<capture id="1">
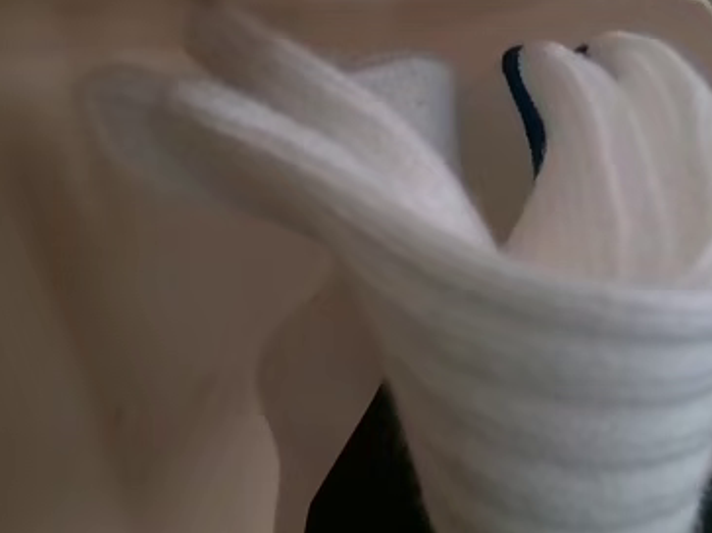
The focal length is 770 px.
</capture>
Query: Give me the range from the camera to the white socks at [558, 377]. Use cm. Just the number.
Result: 5.8
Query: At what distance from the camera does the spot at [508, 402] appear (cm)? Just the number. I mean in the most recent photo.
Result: 5.9
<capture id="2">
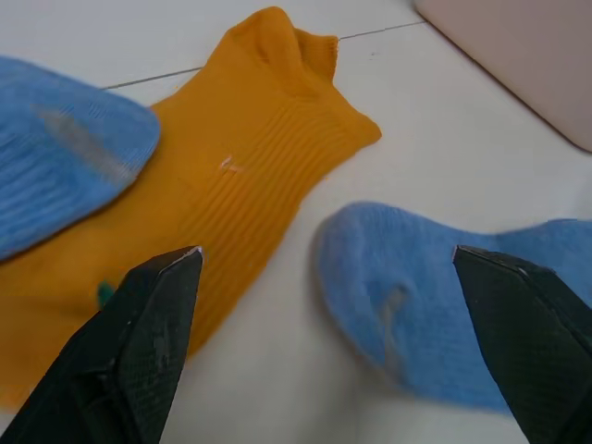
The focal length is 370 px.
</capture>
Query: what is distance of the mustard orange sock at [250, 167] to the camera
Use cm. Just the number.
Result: 15.3
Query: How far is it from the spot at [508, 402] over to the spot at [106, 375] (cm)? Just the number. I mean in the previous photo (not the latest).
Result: 12.8
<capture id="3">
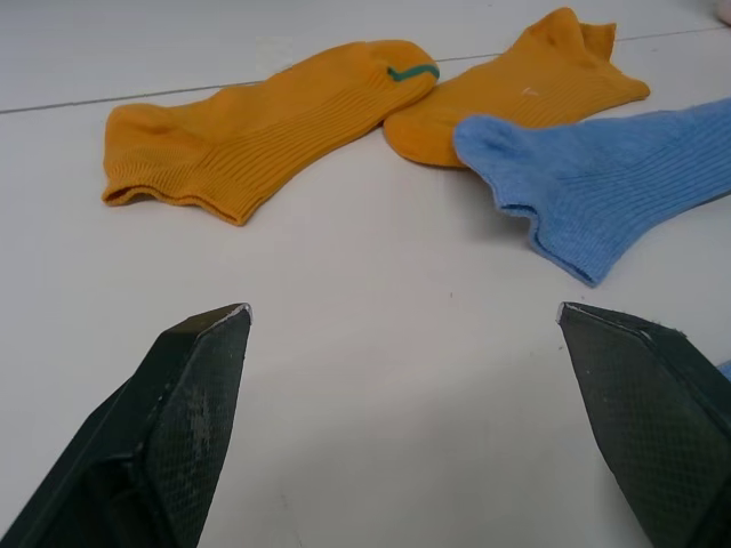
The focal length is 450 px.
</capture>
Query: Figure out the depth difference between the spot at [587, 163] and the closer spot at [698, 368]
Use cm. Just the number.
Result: 17.2
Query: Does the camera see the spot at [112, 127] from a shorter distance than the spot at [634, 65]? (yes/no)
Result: Yes.
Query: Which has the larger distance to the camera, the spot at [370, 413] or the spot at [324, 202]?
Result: spot at [324, 202]
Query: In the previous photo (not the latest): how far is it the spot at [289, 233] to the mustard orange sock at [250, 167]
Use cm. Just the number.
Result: 3.2
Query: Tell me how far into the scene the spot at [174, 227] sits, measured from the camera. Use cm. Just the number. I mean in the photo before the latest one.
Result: 12.5
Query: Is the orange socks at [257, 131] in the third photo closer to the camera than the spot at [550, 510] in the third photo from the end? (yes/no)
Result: No.
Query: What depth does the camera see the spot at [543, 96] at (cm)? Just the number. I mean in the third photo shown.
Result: 27.8
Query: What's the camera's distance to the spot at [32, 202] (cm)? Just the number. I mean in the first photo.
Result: 15.3
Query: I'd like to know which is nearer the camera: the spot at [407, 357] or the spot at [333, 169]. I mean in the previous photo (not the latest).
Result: spot at [407, 357]
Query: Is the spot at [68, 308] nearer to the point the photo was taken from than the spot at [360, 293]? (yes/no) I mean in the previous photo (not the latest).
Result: Yes.
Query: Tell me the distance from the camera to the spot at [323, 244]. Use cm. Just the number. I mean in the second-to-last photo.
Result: 14.5
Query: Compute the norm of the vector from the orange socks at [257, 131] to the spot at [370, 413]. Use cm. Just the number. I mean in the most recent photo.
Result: 15.8
